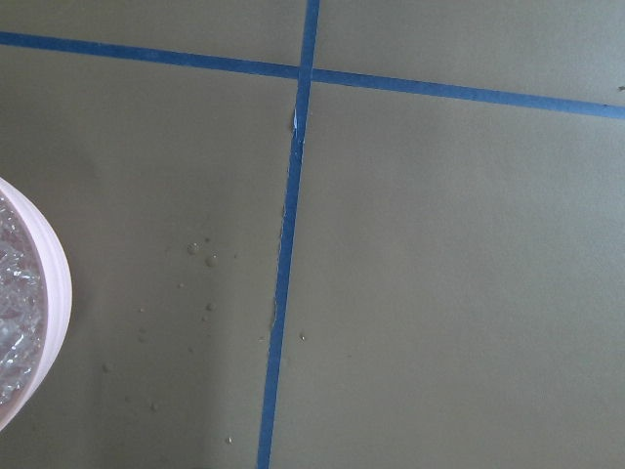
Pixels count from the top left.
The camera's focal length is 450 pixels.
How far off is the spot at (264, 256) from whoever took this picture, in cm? It's roughly 35.8 centimetres from the lens.
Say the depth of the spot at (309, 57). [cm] Depth: 35.8 centimetres.
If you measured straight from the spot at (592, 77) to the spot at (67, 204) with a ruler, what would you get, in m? The distance is about 0.433 metres.
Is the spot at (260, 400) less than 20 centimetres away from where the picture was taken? no
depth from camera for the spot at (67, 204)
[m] I'd estimate 0.350 metres.
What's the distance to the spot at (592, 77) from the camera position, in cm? Approximately 36.9 centimetres.
